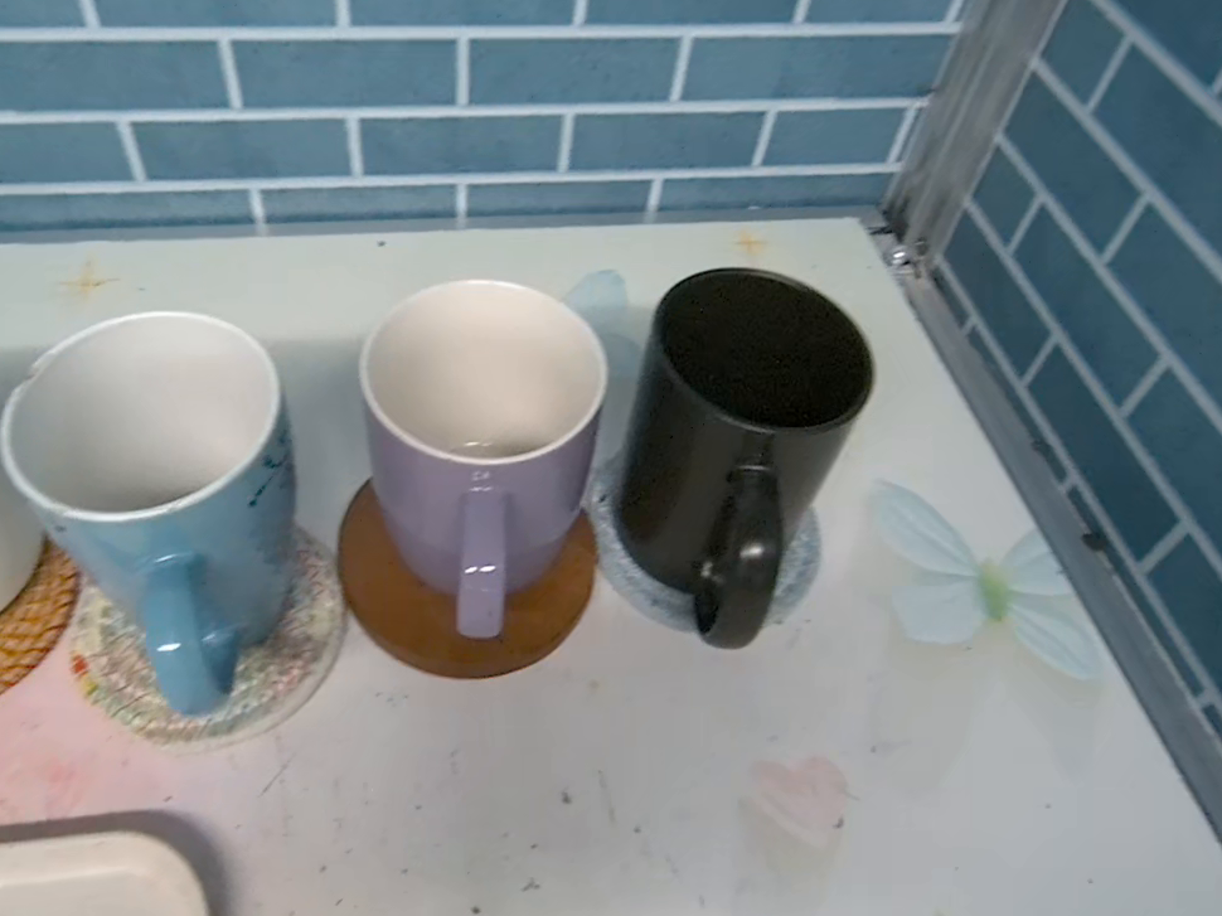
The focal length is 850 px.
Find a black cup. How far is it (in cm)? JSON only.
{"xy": [761, 366], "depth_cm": 35.3}
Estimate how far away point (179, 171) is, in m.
0.501
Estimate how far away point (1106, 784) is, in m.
0.331
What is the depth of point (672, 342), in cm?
34.1
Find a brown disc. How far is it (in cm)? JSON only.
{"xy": [408, 618], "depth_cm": 34.6}
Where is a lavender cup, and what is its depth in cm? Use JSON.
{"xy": [484, 366], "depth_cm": 34.7}
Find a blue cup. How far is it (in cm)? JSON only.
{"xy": [149, 455], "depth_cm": 31.5}
